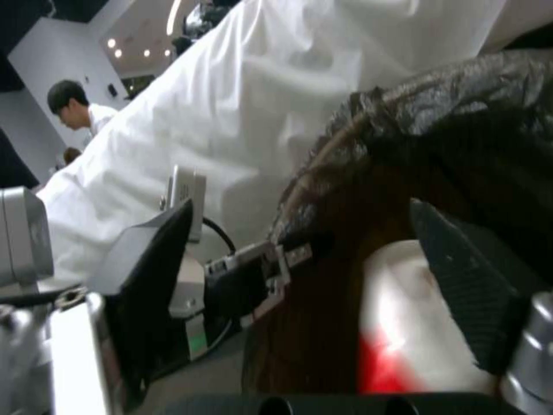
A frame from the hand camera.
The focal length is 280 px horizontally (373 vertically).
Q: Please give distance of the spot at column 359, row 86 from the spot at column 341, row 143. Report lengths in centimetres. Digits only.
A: 14.3
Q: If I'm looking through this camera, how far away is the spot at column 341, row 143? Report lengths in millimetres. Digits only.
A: 239
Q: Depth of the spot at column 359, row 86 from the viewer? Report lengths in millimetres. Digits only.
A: 352
